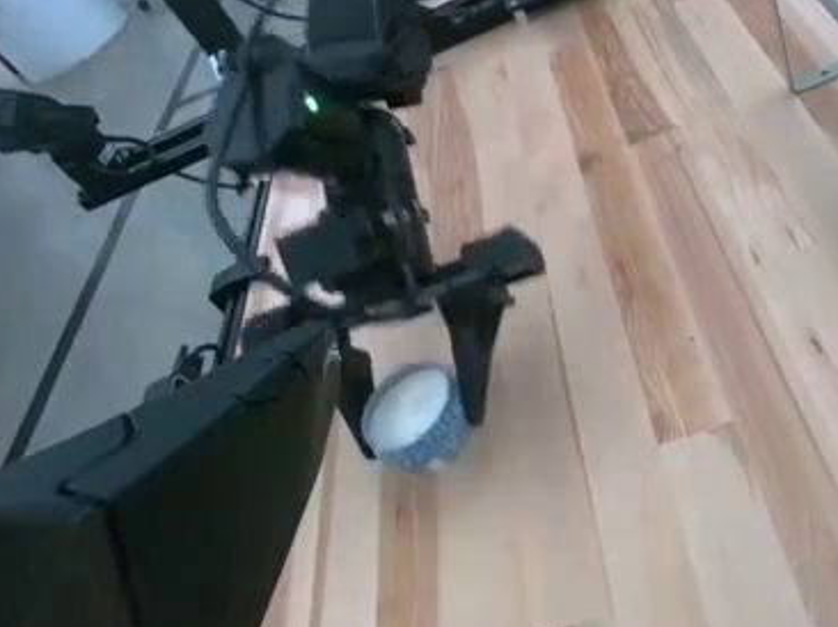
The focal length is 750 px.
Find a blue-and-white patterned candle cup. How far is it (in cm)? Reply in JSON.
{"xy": [415, 424], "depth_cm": 41.3}
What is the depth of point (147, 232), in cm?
259.2
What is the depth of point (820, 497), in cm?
35.9
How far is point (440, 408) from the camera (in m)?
0.415
